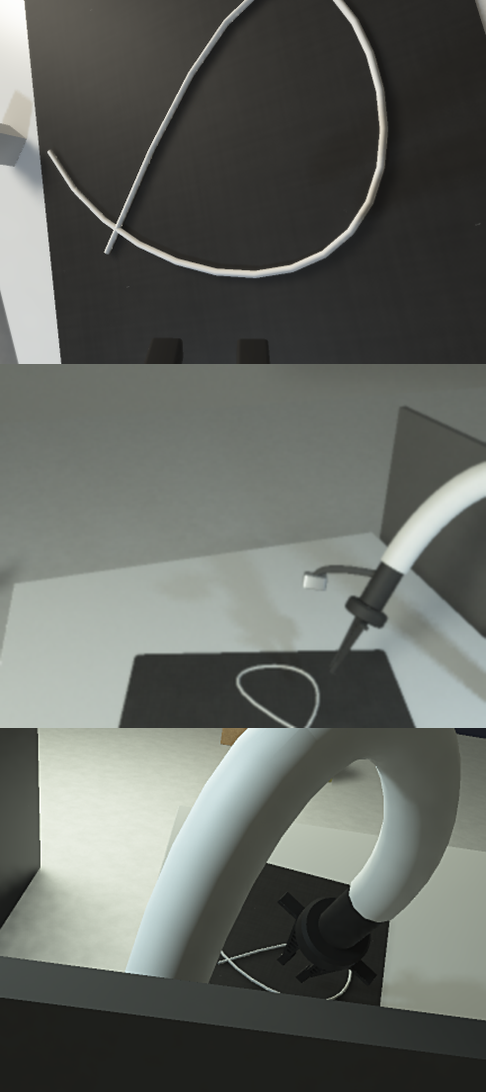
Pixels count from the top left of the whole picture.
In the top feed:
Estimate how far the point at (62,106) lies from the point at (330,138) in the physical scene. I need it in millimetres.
roughly 186 millimetres
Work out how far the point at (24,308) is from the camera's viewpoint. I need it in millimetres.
262 millimetres from the camera.
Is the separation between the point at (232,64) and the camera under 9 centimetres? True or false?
false
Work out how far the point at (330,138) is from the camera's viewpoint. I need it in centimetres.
Estimated at 18.4 centimetres.
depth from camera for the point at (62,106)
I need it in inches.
Depth: 10.4 inches.
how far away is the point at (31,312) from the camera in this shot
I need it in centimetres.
Somewhere near 25.9 centimetres.
